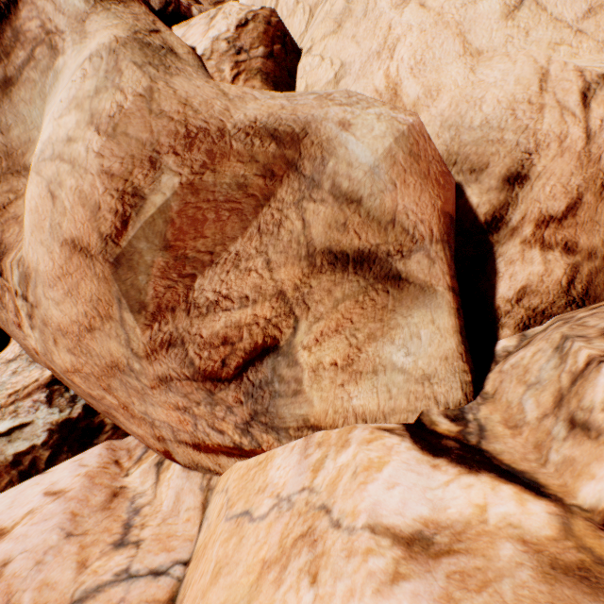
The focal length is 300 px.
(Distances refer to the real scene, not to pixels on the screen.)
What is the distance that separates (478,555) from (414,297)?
3282 millimetres

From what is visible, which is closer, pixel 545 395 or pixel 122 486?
pixel 545 395

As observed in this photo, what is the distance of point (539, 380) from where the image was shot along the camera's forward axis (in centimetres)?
375

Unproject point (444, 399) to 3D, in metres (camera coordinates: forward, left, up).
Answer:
(4.28, -2.03, -1.38)

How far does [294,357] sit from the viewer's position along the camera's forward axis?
4.46 meters

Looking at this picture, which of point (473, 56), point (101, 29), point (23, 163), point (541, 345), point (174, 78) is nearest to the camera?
point (541, 345)

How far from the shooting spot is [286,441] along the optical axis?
4582mm

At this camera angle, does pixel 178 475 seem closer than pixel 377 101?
No

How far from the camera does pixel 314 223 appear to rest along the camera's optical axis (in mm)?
4625

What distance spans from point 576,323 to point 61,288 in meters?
7.51

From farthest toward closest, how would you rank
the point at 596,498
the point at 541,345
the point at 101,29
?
the point at 101,29, the point at 541,345, the point at 596,498

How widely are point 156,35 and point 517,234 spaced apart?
283 inches

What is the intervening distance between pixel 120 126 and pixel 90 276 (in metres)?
2.12

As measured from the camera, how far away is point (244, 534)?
344 centimetres

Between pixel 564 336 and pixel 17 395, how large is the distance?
32.7 feet

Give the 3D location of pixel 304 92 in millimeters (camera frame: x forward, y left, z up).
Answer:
(4812, -38, 3331)

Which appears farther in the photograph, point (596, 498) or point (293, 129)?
point (293, 129)

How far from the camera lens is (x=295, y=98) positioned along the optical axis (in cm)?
471

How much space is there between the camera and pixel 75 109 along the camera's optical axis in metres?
4.20

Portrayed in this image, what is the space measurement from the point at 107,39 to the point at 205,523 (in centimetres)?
735

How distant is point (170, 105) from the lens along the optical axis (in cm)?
427

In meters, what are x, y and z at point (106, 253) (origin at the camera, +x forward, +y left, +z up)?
(4.14, 2.69, 0.67)

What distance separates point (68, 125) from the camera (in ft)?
13.8
